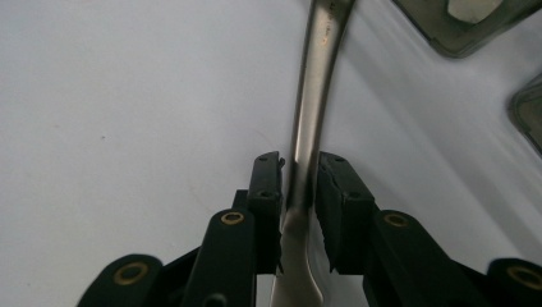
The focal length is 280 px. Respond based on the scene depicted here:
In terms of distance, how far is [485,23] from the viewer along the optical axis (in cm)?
9.3

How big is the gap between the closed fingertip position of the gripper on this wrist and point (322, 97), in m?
0.033

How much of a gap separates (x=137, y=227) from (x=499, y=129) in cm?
15.6

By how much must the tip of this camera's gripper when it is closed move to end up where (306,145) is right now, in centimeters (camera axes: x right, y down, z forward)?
(0.6, -1.0, 0.0)

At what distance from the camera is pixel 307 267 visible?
90 mm

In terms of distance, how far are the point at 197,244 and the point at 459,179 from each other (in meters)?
0.111

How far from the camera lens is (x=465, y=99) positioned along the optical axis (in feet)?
0.373

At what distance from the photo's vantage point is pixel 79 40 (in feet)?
0.418

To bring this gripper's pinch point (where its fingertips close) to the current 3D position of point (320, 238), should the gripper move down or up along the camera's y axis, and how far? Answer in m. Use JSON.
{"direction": "down", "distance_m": 0.022}

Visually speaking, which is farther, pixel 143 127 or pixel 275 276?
pixel 143 127

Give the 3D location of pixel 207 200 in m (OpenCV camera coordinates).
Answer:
(-0.027, 0.020, 0.118)

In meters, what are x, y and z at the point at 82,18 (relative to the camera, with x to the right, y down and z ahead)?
(-0.087, -0.063, 0.128)

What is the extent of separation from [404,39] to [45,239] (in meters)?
0.178

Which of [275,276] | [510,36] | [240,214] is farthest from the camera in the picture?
[510,36]

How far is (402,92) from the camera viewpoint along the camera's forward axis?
0.116 meters

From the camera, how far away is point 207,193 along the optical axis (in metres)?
0.118

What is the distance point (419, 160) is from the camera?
11.3 cm

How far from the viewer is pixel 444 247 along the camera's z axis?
0.110 meters

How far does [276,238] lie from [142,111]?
8.7 cm

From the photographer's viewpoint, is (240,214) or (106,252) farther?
(106,252)

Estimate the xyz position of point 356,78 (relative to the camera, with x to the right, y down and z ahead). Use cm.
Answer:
(3.6, -3.2, 11.7)

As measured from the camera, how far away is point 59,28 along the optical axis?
12.8cm

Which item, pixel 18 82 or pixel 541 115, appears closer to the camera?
pixel 541 115

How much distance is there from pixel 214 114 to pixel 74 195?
0.235 ft

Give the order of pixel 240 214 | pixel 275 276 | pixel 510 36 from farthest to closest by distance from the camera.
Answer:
pixel 510 36 > pixel 275 276 > pixel 240 214

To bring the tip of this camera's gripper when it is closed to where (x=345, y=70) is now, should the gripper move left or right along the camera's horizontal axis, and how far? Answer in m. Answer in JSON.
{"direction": "right", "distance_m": 0.023}
